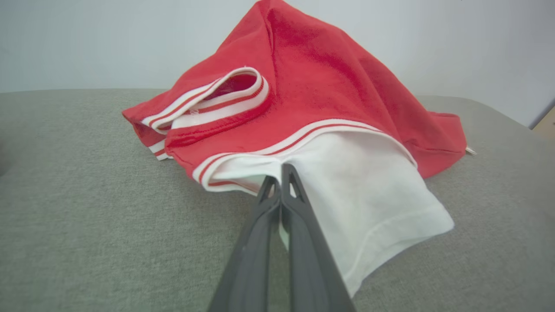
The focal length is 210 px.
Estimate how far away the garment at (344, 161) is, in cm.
15.5
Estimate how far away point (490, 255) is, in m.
0.179
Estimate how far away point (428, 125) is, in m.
0.221
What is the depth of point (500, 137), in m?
0.390
